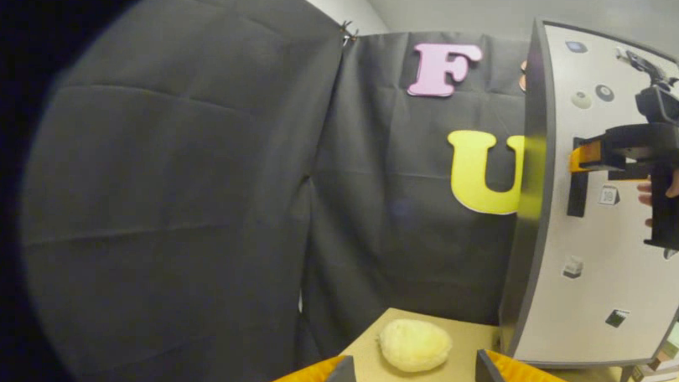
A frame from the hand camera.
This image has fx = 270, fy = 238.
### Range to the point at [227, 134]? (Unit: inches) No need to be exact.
That's 31 in.

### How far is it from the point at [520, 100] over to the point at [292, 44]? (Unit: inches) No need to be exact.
They're about 37 in apart.

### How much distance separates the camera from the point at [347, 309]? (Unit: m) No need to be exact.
0.98 m from the camera.

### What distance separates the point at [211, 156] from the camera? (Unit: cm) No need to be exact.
Roughly 75 cm from the viewpoint.

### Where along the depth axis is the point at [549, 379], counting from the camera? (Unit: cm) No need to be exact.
Its depth is about 6 cm.

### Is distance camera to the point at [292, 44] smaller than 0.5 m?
No.

